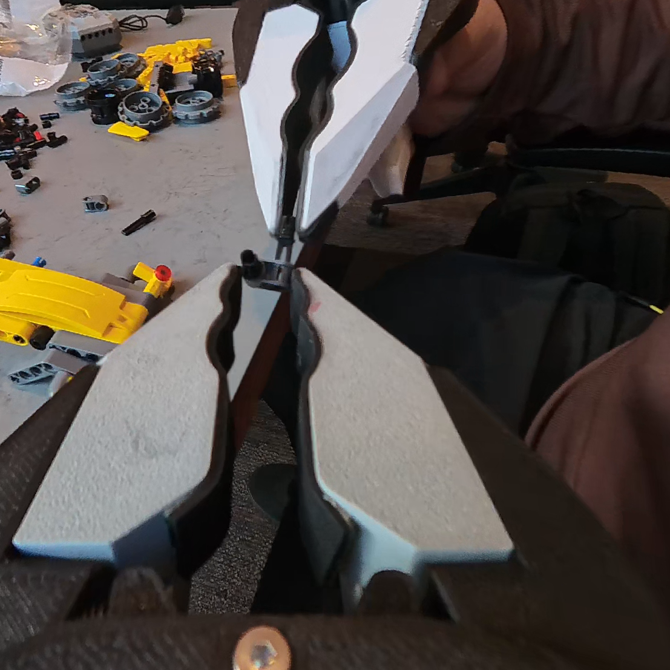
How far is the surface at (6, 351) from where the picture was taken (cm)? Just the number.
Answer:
20.9
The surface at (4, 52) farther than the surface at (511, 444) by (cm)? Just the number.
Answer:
36.2
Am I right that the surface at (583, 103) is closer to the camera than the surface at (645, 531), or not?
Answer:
no
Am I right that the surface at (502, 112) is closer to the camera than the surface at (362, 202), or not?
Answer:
yes
